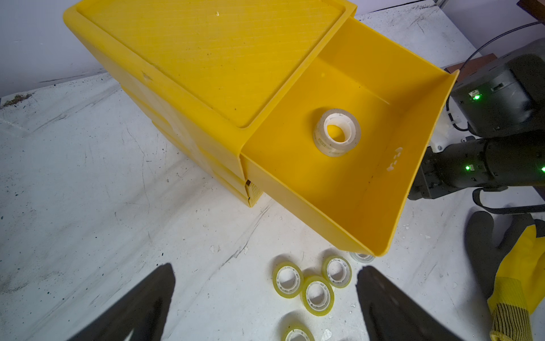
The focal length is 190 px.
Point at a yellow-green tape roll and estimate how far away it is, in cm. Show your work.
Position in the image: (335, 268)
Opposite edges: (328, 280), (347, 261)
Size in pixels = sqrt((347 - 328)^2 + (280 - 261)^2) = 27 px
True size ≈ 4.0 cm
Depth = focal length * true size / size in pixels = 190 * 4.0 / 27 = 28.1 cm
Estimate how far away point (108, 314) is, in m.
0.063
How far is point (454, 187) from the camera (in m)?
0.264
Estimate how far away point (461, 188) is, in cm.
26.0
